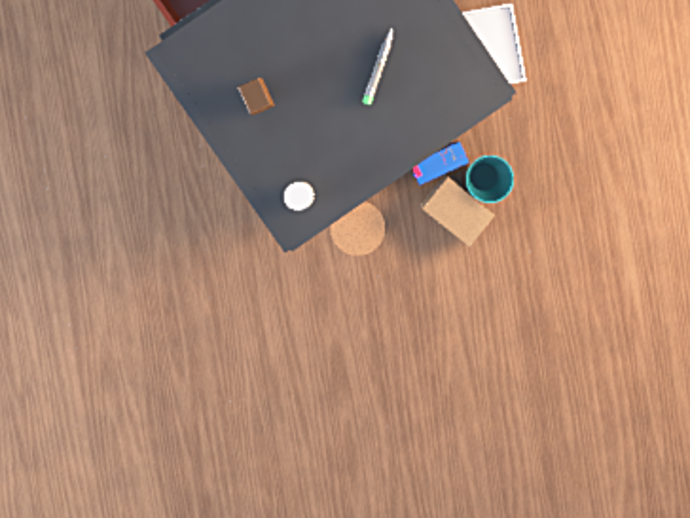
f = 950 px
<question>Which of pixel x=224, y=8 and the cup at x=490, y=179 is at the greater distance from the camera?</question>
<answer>cup at x=490, y=179</answer>
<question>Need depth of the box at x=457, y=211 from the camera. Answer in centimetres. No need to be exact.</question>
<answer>167</answer>
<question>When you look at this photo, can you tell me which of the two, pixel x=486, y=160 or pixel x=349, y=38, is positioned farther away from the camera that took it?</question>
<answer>pixel x=486, y=160</answer>
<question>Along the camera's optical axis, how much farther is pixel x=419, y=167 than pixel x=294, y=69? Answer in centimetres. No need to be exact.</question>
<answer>47</answer>
